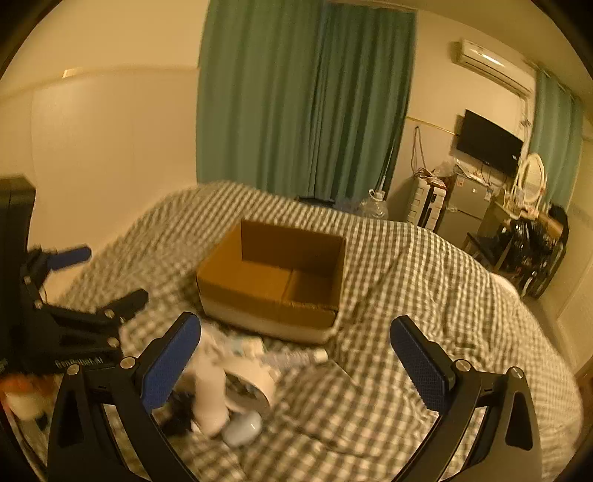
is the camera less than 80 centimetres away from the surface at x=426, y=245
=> Yes
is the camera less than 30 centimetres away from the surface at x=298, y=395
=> Yes
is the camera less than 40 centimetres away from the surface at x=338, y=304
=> Yes
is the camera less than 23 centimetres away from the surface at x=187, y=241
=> No
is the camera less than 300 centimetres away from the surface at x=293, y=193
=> Yes
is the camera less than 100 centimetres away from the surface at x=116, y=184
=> Yes
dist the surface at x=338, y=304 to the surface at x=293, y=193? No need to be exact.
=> About 209 centimetres
